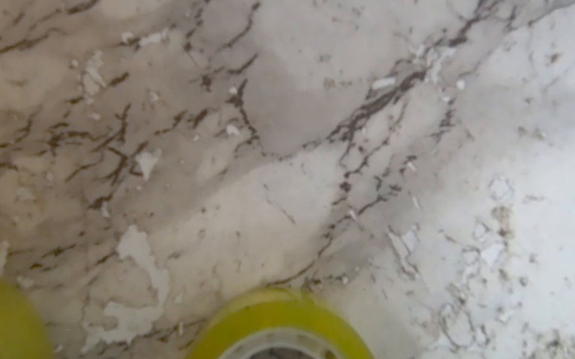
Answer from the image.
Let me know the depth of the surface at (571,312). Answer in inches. It's roughly 4.2 in from the lens.
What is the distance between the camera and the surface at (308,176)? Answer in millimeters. 103 mm, roughly.
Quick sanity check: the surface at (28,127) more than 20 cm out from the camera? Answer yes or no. No
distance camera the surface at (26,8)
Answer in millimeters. 100 mm, roughly.
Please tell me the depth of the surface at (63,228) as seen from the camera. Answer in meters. Its depth is about 0.098 m.
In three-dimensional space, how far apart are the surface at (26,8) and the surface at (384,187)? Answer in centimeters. Around 9.8 cm, point to point.
